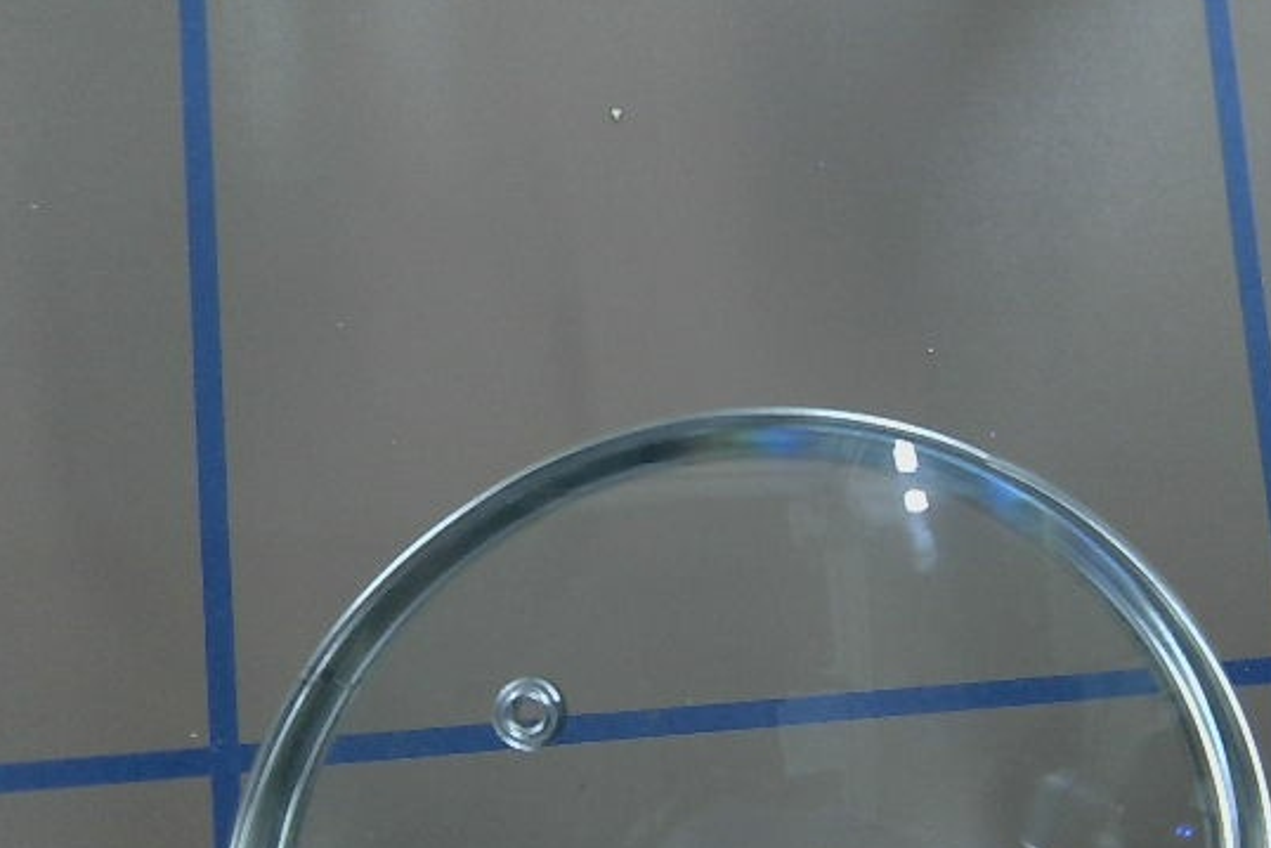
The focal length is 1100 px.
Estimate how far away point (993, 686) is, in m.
0.40
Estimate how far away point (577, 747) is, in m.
0.39
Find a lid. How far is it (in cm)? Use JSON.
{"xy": [719, 657], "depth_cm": 39.7}
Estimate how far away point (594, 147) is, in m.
0.42
